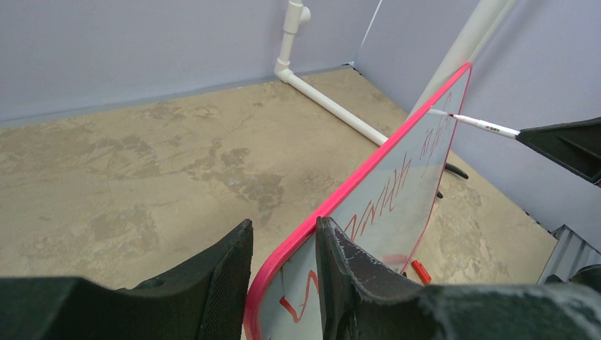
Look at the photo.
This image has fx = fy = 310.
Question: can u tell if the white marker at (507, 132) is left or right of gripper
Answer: right

